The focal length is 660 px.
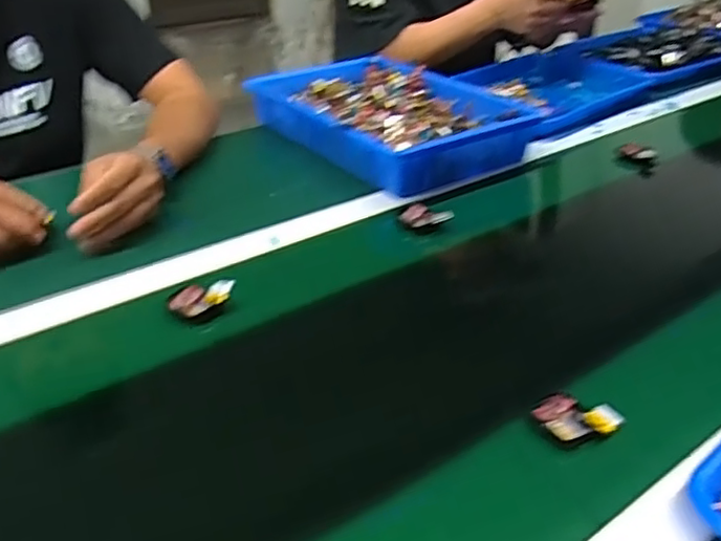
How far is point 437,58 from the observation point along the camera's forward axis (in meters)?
1.142

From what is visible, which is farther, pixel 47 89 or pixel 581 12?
pixel 581 12

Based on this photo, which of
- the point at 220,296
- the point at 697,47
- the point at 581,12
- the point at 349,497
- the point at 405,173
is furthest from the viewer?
the point at 697,47

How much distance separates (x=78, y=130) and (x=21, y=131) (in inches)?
3.82

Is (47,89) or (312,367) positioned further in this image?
(47,89)

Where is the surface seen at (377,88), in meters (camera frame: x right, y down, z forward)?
(0.025, -0.258, 0.942)

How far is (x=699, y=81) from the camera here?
3.889ft

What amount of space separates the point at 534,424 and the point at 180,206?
1.582 ft

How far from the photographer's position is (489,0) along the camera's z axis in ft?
3.512

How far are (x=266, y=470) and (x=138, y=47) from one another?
0.635 metres

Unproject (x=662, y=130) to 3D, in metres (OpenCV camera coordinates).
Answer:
(0.879, -0.407, 1.934)

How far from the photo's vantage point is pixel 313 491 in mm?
646

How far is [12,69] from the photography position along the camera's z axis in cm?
85.7

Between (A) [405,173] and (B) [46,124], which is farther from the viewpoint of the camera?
(B) [46,124]

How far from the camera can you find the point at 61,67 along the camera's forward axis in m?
0.900

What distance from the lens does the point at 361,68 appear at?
103.0 centimetres

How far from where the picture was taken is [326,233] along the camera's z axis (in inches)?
27.88

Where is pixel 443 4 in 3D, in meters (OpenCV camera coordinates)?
(0.145, -0.462, 1.156)

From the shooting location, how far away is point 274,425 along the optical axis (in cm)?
66.3

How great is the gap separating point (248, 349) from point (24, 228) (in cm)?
24.3

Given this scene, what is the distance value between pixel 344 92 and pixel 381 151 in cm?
23.0

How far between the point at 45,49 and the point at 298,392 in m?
0.580

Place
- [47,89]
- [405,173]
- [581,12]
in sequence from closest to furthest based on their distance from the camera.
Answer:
[405,173] → [47,89] → [581,12]
